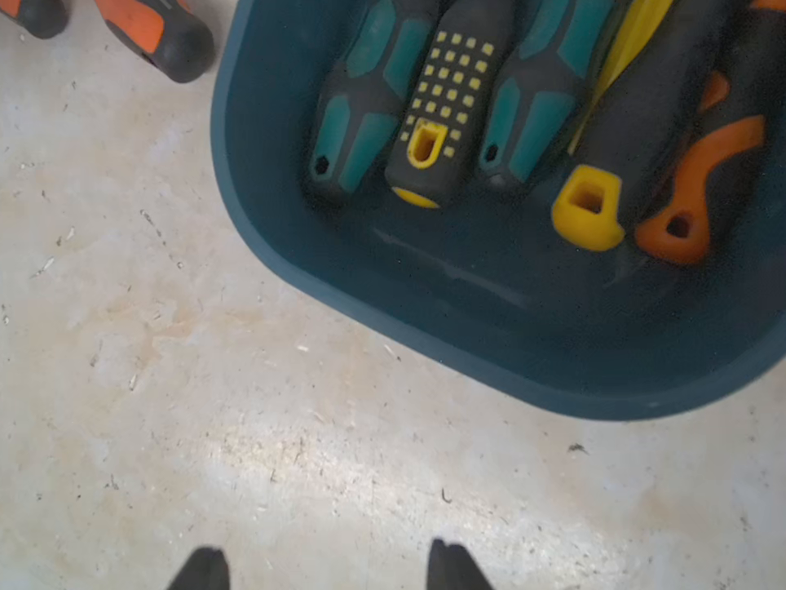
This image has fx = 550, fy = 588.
Q: Could you work out how far sideways the hand has to go to line up with the teal-and-black screwdriver @ (x=365, y=87) in centimetres? Roughly is fine.
A: Best guess: 1 centimeter right.
Q: lateral/vertical alignment correction for the yellow-dotted black screwdriver @ (x=435, y=142)
(Unit: centimetres) Roughly is fine.
A: Jog 3 centimeters right and 3 centimeters up.
Q: Looking at the image, is the slim orange-and-black screwdriver @ (x=147, y=16) situated on the gripper's left or right?
A: Hmm, left.
Q: Along the viewing direction, how far away is the slim orange-and-black screwdriver @ (x=147, y=16) in centimetres? Roughly is fine.
A: Approximately 23 centimeters.
Q: Along the approach vector, what's the offset from the TCP to the teal-and-black screwdriver @ (x=365, y=87) in centimetres? Roughly is fine.
A: Approximately 13 centimeters.
Q: How far ahead of your fingertips is the yellow-dotted black screwdriver @ (x=435, y=142), counting only the way the gripper faces in centimetres? Roughly is fine.
A: Around 11 centimeters forward.
